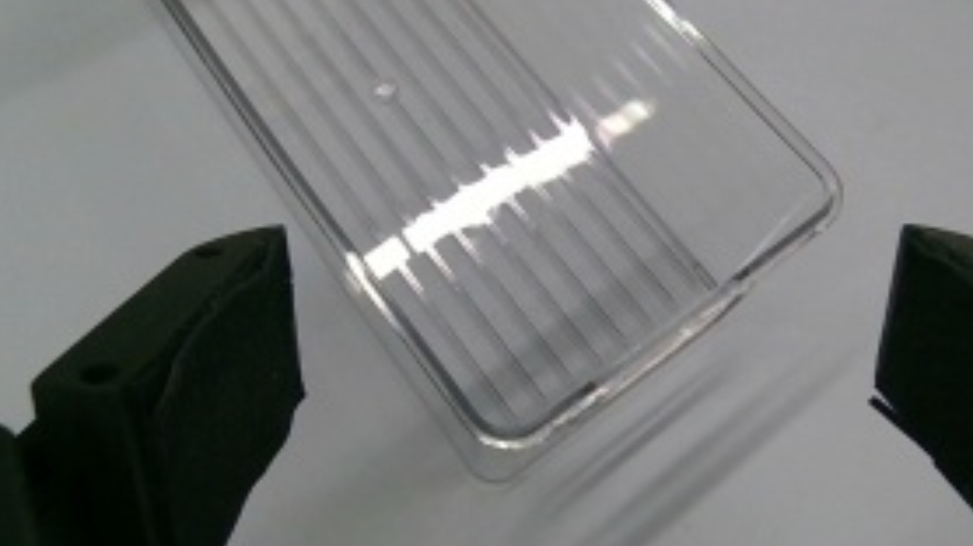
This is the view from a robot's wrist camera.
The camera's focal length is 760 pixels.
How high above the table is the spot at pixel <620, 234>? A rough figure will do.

About 0 centimeters

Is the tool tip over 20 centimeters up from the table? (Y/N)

N

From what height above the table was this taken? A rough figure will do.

About 21 centimeters

